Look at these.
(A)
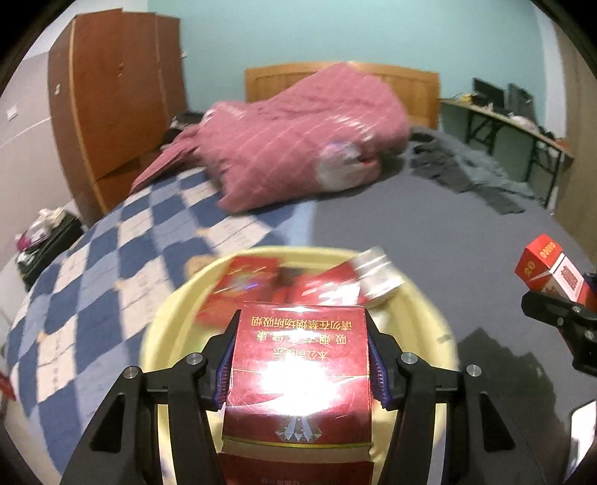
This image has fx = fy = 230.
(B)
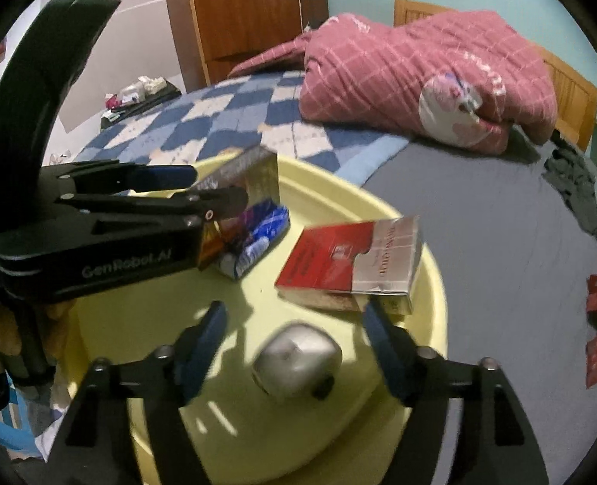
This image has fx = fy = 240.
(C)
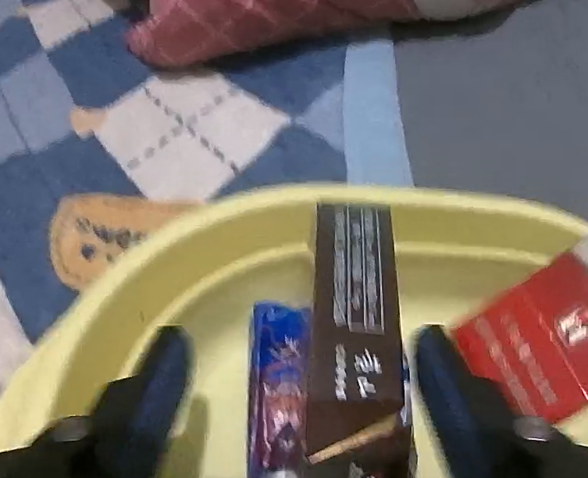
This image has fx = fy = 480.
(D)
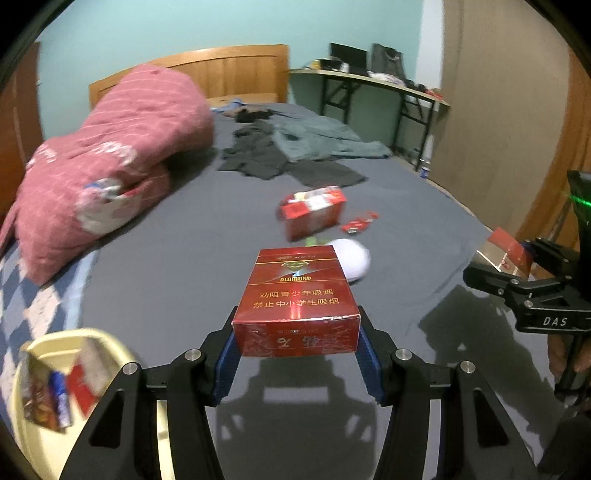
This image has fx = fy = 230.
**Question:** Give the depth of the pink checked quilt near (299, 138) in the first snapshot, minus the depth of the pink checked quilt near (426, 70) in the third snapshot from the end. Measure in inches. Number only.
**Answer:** 9.6

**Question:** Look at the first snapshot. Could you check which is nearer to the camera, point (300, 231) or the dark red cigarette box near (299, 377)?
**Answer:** dark red cigarette box near (299, 377)

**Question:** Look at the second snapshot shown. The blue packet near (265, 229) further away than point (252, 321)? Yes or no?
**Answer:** yes

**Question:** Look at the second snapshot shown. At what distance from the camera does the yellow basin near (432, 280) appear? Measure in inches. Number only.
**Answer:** 5.2

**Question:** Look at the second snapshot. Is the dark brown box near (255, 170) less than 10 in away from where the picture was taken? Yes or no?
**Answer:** yes

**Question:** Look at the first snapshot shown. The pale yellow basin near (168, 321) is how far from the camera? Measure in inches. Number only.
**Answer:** 8.2

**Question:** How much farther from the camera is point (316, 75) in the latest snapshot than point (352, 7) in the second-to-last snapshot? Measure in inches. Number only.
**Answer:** 43.5

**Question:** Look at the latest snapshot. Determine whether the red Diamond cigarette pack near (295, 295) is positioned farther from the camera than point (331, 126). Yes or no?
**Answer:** no

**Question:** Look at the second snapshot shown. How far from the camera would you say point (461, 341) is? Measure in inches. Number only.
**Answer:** 5.1

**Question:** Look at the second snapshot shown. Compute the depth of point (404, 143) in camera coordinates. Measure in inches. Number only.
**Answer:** 11.5

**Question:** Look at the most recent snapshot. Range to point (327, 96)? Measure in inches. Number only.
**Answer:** 62.5

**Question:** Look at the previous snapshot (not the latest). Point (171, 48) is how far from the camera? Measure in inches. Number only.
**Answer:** 13.9

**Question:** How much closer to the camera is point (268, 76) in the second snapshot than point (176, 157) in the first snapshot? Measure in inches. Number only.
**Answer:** 6.9

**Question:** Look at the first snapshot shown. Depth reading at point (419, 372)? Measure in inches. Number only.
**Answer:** 2.6

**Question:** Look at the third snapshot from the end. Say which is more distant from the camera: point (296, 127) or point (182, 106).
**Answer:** point (182, 106)

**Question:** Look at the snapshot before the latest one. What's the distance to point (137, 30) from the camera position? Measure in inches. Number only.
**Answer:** 15.2

